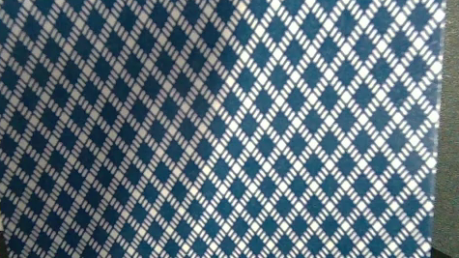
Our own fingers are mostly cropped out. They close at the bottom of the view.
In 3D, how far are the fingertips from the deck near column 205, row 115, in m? about 0.05 m
